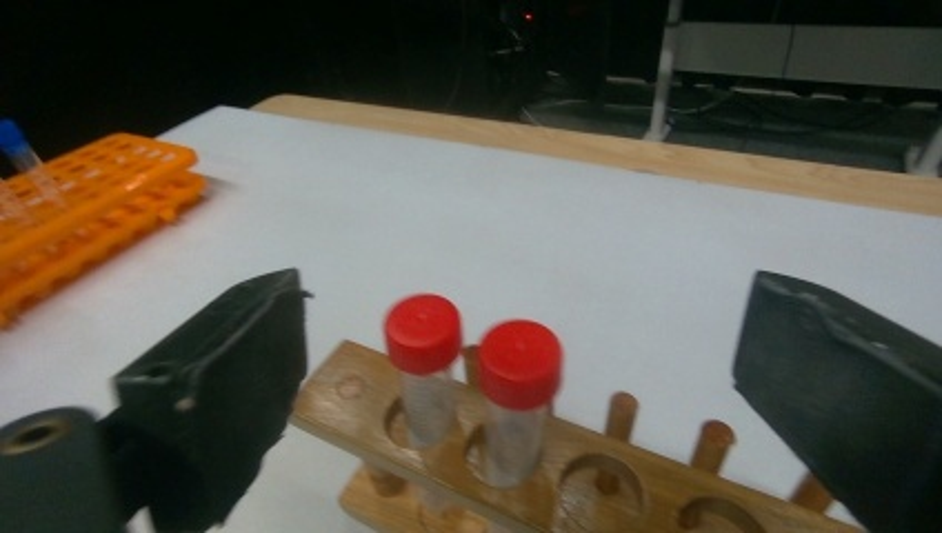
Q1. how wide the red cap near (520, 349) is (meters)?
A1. approx. 0.018 m

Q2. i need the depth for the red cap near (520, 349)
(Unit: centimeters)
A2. approx. 11.5 cm

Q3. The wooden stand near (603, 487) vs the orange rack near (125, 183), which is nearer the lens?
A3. the wooden stand

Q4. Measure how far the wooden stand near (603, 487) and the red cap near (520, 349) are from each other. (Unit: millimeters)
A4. approx. 58 mm

